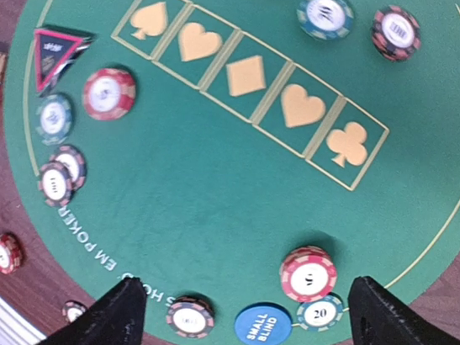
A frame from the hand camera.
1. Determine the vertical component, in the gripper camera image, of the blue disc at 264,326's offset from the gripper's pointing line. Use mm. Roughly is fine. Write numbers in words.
one hundred thirty-five millimetres down
